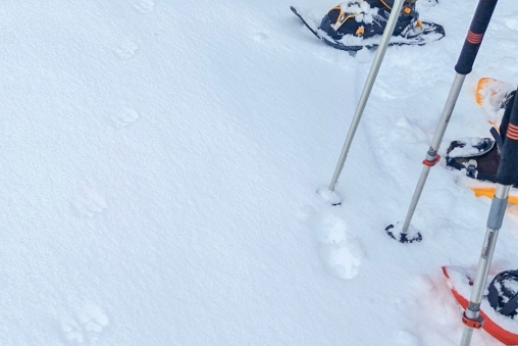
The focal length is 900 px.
What's the distance to the snowshoe at [370, 26] from the camera position in meters? Round it.
Answer: 2.7 meters.
